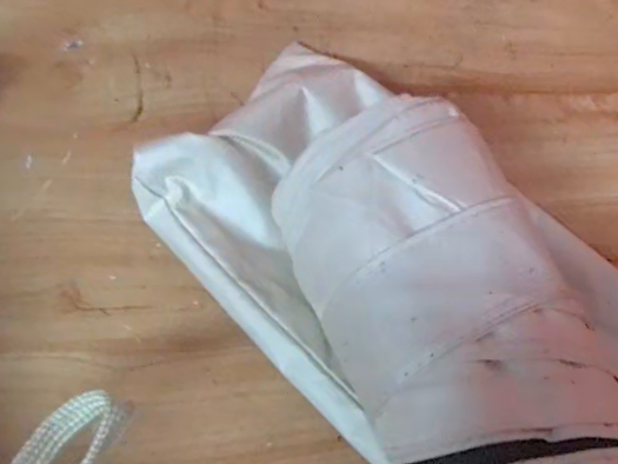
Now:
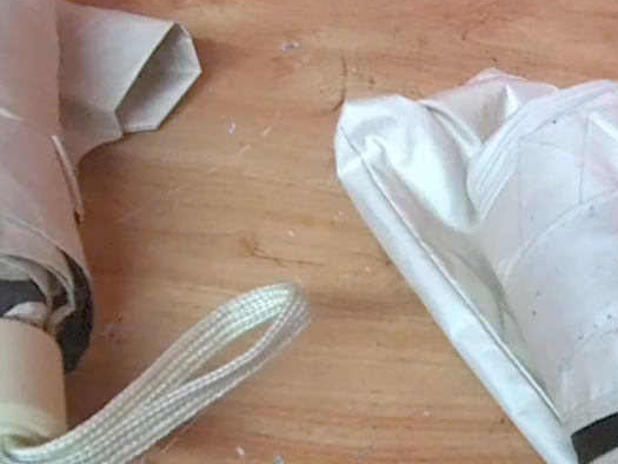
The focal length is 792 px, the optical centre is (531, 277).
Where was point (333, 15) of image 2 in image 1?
out of view
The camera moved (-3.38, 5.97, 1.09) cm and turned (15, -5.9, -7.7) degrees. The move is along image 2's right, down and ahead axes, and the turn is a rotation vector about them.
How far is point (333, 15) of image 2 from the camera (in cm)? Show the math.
Match in image 1: out of view, so can't triangulate
Estimated depth ≈ 29.8 cm
